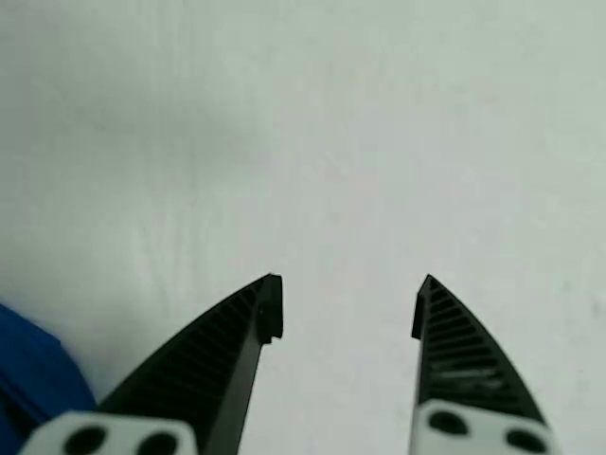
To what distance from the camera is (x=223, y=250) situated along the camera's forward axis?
212 millimetres

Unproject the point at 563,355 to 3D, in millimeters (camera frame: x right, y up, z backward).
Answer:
(134, -66, -220)

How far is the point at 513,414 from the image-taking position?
0.079 m

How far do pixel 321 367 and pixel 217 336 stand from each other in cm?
13.3

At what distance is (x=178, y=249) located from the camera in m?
0.213

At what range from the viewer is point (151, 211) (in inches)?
8.24

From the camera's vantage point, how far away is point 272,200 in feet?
0.681

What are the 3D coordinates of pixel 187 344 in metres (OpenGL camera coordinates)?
(-0.026, -0.027, -0.098)

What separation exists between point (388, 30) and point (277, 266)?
4.78 inches

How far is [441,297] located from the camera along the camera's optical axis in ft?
0.382

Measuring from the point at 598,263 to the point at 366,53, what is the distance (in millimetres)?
153

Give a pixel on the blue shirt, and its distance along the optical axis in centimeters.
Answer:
(33, 380), 20.0 centimeters

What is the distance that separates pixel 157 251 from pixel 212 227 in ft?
0.099

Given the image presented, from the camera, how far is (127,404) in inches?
3.22

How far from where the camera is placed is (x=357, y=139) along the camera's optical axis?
0.663 feet
